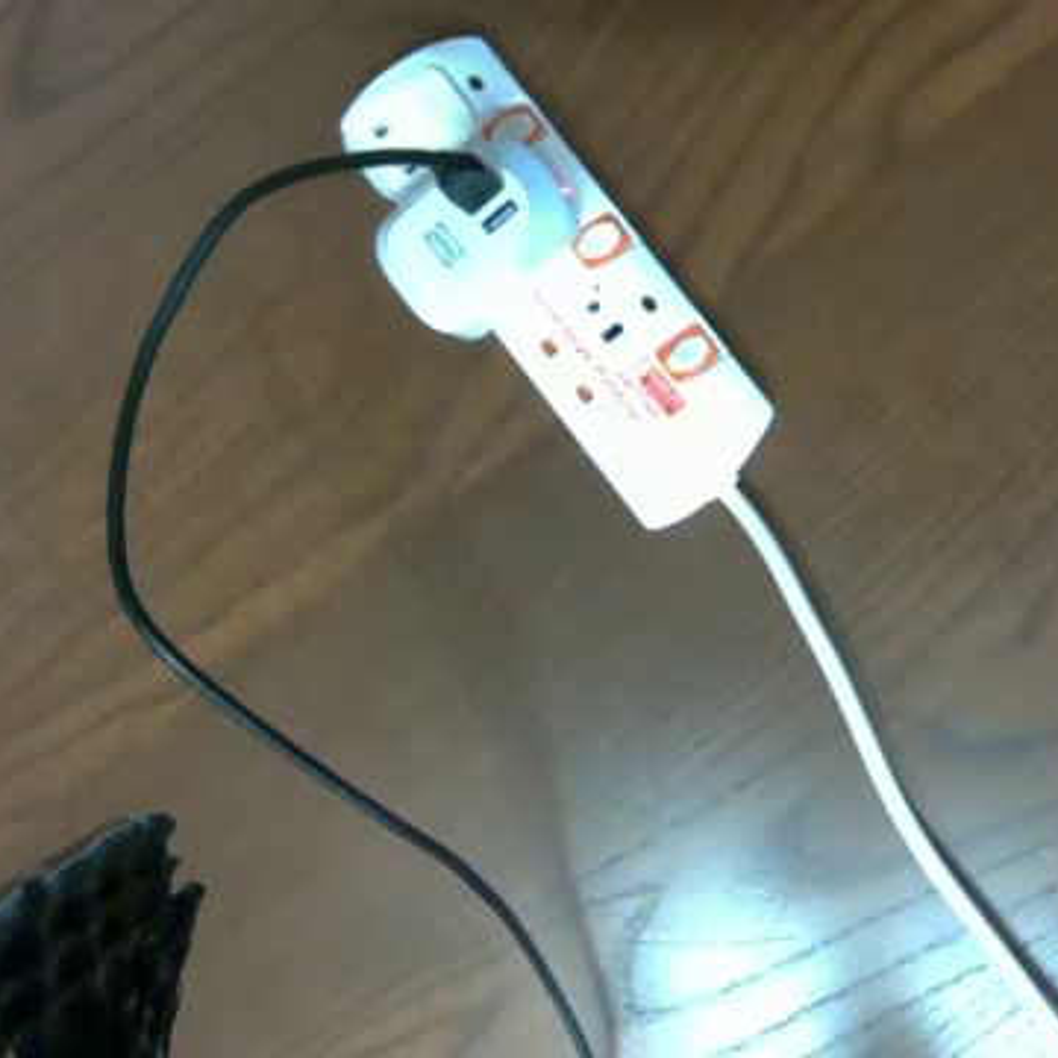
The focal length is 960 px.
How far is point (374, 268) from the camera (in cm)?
39.4
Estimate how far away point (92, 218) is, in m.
0.41
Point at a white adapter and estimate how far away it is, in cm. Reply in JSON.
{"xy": [515, 254], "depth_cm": 32.9}
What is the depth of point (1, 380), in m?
0.42
